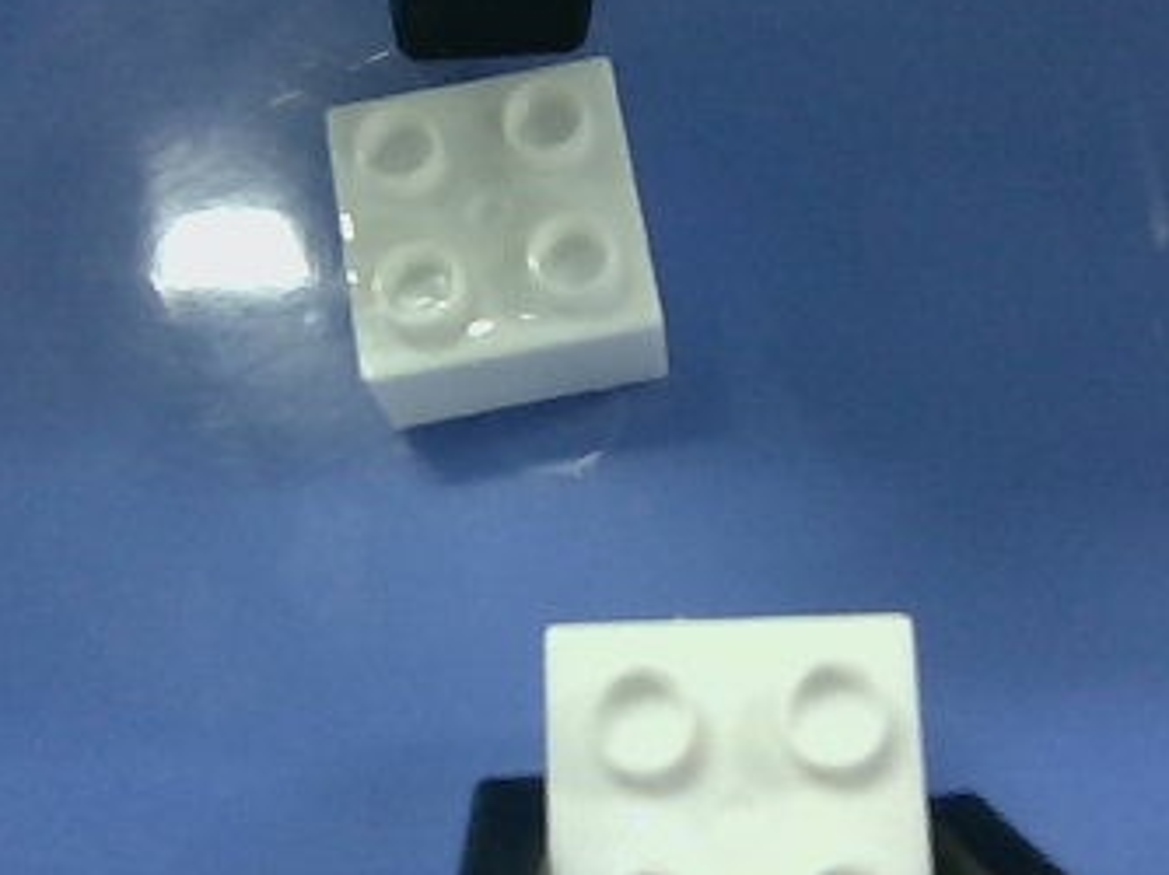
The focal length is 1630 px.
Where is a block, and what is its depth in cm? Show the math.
Position in the image: (740, 817)
Opposite edges: (546, 825), (924, 812)
Size in pixels = √((924 − 546)² + (825 − 812)²) = 378 px
Real size ≈ 3.1 cm
Depth = focal length × real size ÷ size in pixels = 1630 × 3.1 ÷ 378 = 13.4 cm
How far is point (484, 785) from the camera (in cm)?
15.7
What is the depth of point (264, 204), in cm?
19.4
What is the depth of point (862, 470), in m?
0.180
